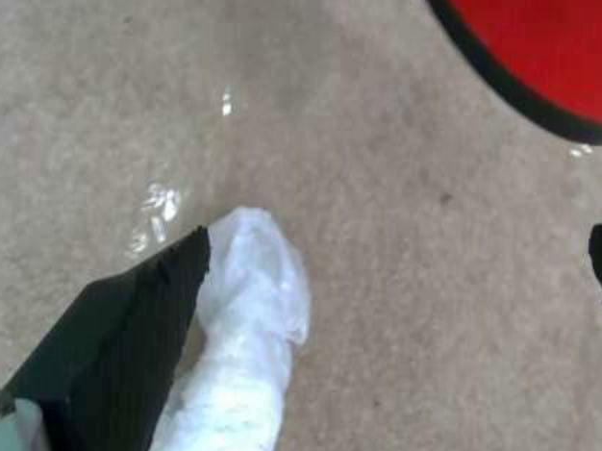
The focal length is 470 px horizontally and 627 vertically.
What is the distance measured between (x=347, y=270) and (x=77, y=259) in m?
0.163

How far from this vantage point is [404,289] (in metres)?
0.334

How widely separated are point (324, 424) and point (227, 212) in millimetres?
119

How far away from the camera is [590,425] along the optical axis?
0.360m

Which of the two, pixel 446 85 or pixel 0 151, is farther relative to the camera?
pixel 446 85

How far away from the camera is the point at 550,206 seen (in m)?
0.402

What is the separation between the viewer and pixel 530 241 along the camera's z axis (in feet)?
1.258

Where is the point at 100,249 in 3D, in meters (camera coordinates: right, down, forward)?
(-0.111, 0.010, 0.279)

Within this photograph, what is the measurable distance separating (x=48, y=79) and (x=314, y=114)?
0.537 feet

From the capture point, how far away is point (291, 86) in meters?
0.345

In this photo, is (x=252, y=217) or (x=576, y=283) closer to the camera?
(x=252, y=217)

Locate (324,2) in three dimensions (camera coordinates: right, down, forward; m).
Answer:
(0.020, -0.131, 0.370)

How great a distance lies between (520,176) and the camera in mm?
397

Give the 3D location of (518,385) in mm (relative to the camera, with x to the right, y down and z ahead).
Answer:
(172, 95, 347)

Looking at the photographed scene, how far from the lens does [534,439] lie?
33.9 centimetres

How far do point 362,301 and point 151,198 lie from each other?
144mm

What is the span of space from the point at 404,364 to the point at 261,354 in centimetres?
11.6

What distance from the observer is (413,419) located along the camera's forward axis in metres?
0.313

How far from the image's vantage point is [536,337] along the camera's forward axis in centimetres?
36.2

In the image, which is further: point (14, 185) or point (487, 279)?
point (487, 279)

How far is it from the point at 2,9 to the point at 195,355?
18.5 cm
